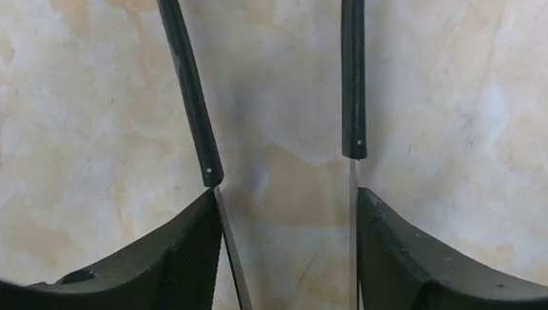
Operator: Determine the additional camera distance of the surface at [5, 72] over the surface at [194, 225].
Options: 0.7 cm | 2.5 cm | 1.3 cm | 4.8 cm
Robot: 4.8 cm
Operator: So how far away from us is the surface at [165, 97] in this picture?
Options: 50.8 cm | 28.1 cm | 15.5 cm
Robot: 15.5 cm
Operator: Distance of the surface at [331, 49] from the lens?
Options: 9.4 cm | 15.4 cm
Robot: 15.4 cm
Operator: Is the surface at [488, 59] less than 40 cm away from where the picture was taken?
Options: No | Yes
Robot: Yes
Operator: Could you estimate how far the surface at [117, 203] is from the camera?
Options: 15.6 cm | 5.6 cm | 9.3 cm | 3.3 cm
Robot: 15.6 cm
